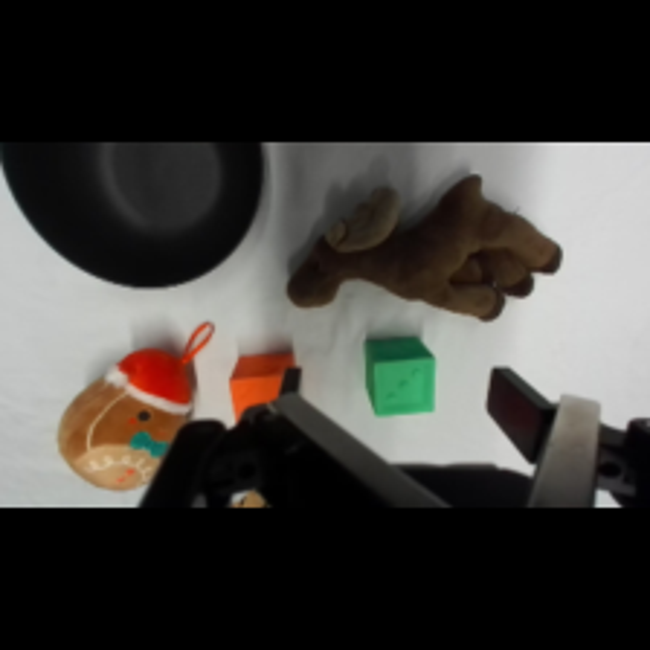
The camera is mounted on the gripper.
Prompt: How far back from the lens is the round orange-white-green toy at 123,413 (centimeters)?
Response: 28.8

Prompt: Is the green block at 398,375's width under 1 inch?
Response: nope

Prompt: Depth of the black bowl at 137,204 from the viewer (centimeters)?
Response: 30.0

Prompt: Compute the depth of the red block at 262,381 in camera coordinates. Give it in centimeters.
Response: 30.9

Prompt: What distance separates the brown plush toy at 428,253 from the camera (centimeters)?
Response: 27.9

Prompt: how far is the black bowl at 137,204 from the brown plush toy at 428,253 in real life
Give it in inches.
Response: 9.7

